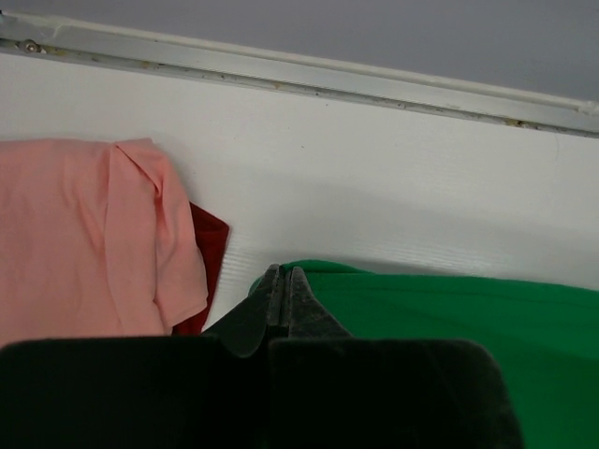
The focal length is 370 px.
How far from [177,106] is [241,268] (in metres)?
0.161

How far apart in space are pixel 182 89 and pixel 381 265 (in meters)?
0.245

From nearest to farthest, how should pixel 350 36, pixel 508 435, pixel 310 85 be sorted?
pixel 508 435 → pixel 350 36 → pixel 310 85

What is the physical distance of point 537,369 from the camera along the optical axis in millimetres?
335

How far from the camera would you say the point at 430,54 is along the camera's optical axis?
0.328 metres

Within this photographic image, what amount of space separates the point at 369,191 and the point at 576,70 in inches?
8.39

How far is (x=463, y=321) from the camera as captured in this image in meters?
0.327

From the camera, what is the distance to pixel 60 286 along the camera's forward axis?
0.269 m

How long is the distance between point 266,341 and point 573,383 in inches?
15.32

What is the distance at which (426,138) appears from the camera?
1.149 feet

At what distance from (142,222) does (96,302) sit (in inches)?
2.73

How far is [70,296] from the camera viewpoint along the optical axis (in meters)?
0.271

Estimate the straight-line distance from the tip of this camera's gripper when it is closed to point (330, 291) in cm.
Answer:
17.5

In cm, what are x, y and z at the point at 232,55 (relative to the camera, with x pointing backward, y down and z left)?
(-34.7, -16.6, 6.6)

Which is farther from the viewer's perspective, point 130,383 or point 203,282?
point 203,282

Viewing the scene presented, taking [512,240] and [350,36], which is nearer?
[350,36]

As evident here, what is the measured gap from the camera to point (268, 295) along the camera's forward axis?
0.108 meters

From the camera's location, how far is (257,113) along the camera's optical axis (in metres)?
0.341

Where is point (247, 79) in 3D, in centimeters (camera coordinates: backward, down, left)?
(-34.7, -14.4, 5.2)

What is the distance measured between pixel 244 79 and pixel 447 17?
18.1 centimetres

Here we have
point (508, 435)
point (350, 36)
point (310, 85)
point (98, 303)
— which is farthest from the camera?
point (310, 85)

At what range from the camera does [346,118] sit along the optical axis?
0.346 metres

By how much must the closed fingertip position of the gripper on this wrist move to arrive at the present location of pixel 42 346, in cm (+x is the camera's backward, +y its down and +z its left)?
(11.5, -0.5, 1.9)

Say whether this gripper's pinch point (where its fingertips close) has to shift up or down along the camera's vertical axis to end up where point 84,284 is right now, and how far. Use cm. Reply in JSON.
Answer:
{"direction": "down", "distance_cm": 2.5}

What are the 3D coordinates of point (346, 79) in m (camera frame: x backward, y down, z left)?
(-0.352, -0.146, -0.043)

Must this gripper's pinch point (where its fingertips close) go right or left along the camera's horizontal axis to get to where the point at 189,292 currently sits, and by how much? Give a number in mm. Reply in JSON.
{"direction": "left", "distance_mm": 84}

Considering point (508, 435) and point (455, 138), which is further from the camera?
point (455, 138)
